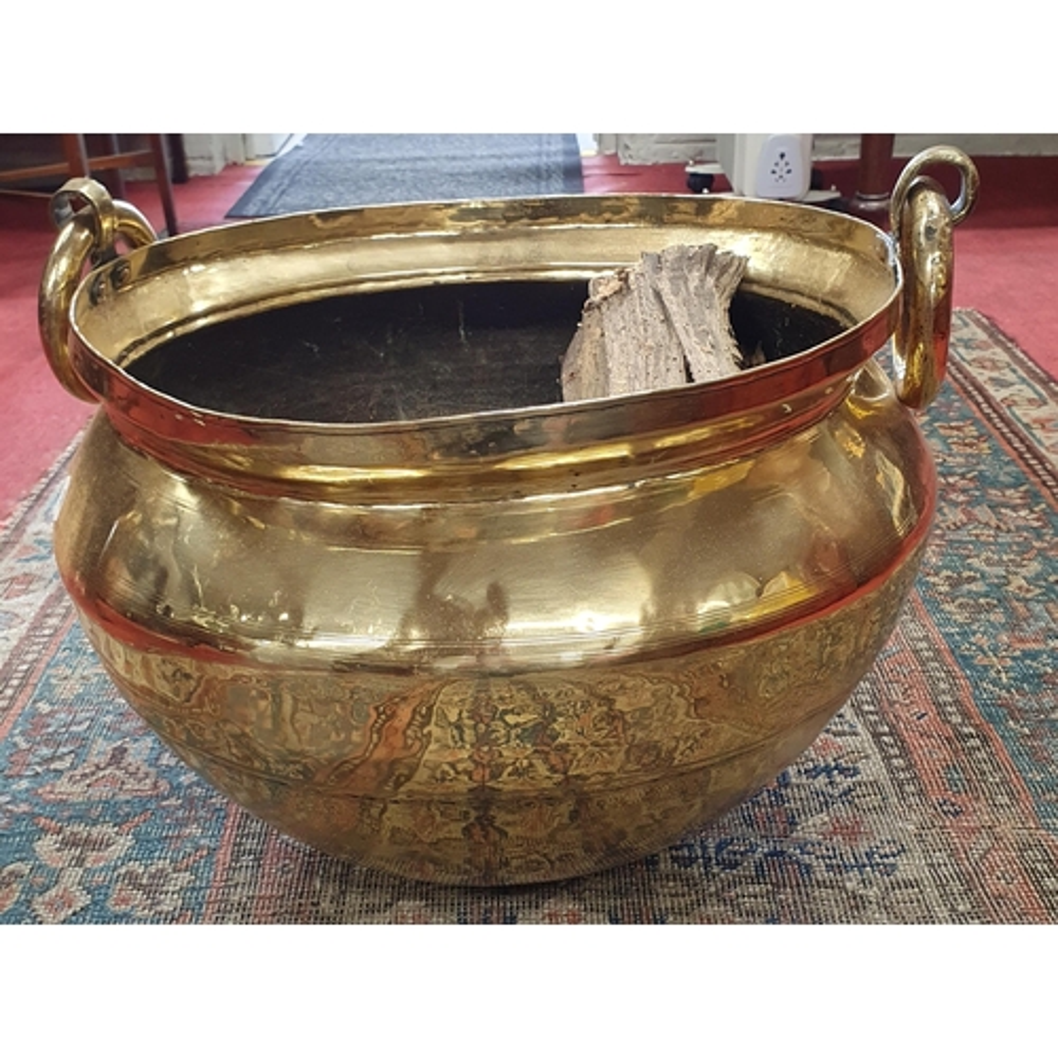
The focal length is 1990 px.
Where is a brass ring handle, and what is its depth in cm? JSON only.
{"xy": [927, 269], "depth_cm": 118.9}
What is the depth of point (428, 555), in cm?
107.4
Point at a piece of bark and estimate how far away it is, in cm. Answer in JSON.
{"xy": [657, 324], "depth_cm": 135.9}
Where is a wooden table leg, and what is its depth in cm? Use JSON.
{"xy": [163, 180], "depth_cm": 309.8}
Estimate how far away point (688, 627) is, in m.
1.079
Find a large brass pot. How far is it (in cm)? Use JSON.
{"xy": [498, 530], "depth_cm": 107.1}
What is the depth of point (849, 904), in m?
1.291
